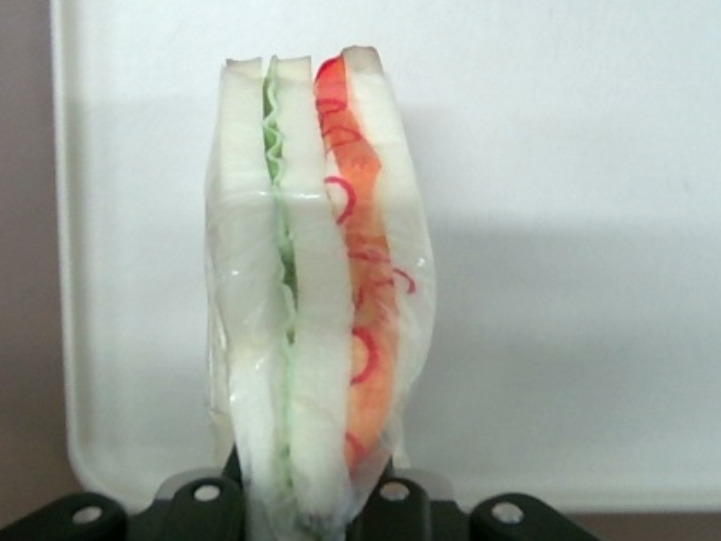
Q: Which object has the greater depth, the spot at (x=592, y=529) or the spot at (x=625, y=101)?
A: The spot at (x=592, y=529)
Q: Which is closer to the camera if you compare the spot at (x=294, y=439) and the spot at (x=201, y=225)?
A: The spot at (x=294, y=439)
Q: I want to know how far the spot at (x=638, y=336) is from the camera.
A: 32.1 cm
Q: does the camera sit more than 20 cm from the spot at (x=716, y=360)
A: Yes
